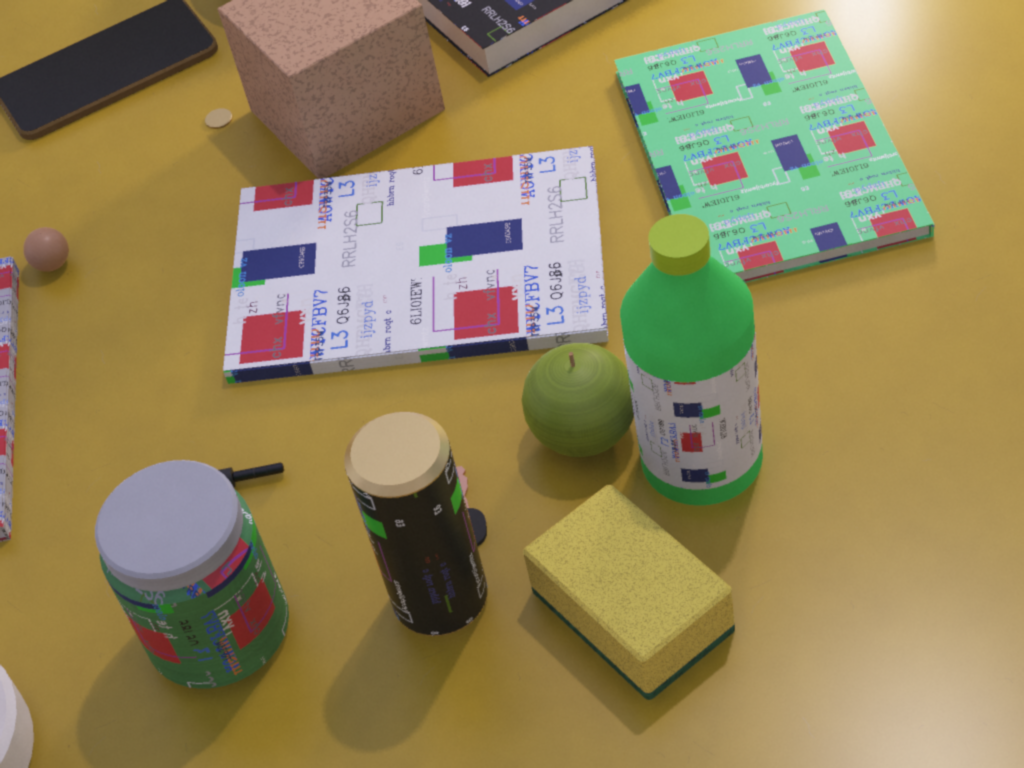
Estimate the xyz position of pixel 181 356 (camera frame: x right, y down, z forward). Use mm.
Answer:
(-206, -17, 1175)

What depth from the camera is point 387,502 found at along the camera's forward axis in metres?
0.919

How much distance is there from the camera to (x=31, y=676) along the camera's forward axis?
1.035 meters

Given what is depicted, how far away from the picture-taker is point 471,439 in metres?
1.099

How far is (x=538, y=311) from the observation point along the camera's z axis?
114.1cm

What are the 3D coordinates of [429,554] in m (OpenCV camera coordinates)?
(-0.042, 0.086, 0.954)

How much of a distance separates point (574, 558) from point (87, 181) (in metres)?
0.504

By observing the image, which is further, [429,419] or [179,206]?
[179,206]

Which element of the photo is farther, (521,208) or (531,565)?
(521,208)

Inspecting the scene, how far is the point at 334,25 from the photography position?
121.9 centimetres

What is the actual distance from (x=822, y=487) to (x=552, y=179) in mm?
294

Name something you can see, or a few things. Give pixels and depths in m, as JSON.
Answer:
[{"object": "can", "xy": [417, 522], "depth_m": 0.933}]

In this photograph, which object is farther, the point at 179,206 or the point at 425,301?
the point at 179,206

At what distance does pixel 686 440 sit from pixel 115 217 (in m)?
0.468

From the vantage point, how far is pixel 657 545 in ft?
3.226

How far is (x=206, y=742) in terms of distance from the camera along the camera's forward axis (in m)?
0.992

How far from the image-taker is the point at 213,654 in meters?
0.984

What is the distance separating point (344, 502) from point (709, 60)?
410 mm
